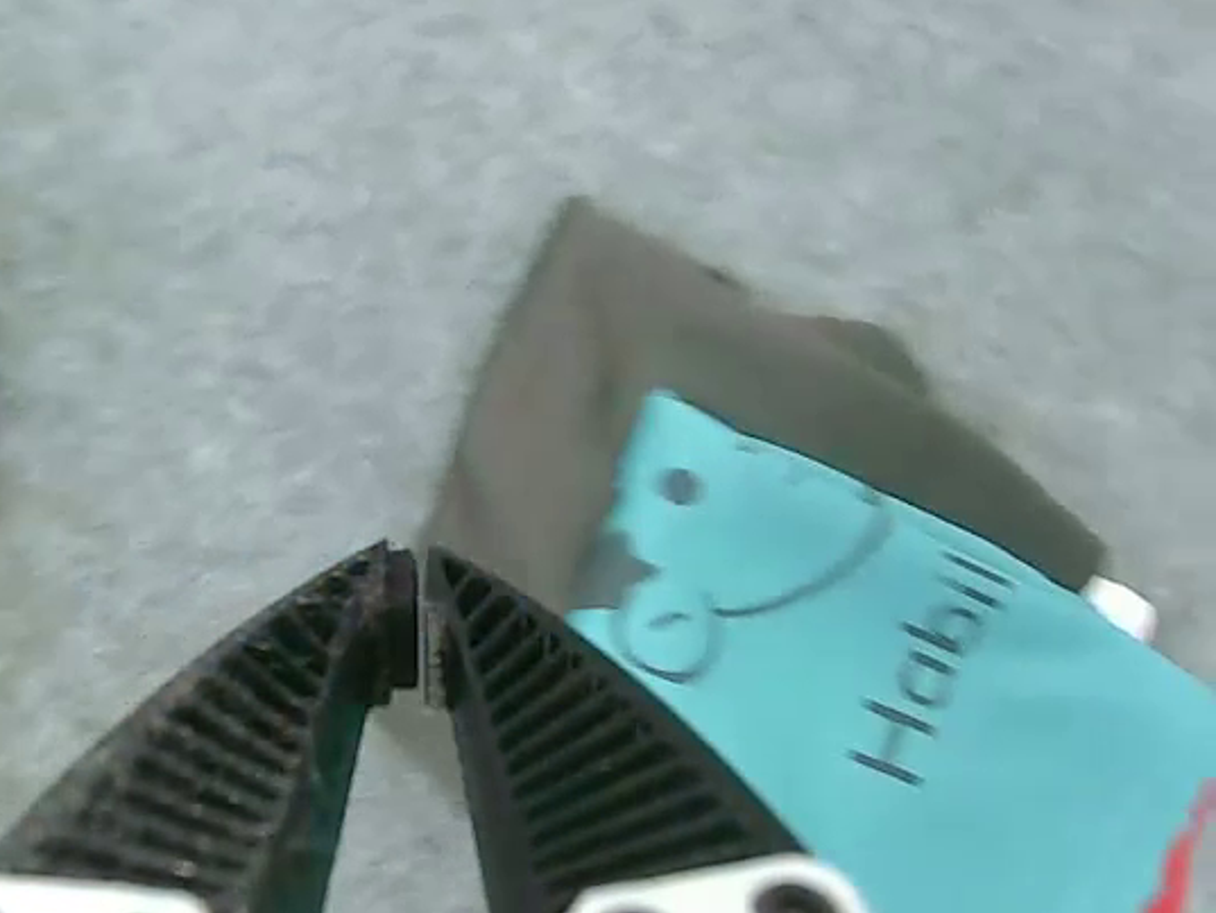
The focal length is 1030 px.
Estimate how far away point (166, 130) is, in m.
0.29
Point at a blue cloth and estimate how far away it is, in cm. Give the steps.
Position in the image: (936, 712)
Endpoints: (605, 544), (1161, 881)
Apparent size = √((1161 - 605)² + (881 - 544)²) = 650 px
Actual size ≈ 16.8 cm
Distance from the camera = focal length · actual size / apparent size = 1030 · 16.8 / 650 = 26.6 cm
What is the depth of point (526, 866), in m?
0.09
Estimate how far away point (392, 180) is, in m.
0.30
